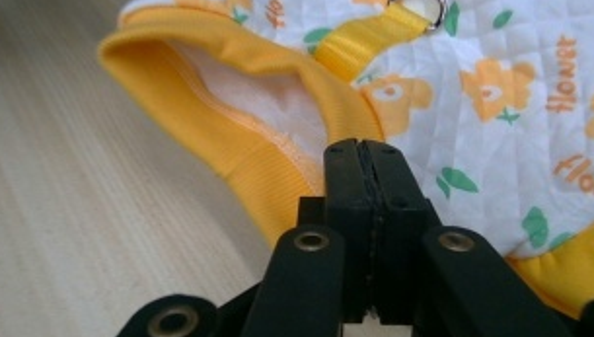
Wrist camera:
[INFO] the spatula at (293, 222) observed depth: Not in view.
[INFO] depth of the spot at pixel (86, 90): 8.0 inches.
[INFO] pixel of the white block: No white block in view.
[INFO] depth at the yellow ribbed collar at (203, 121): 5.9 inches.
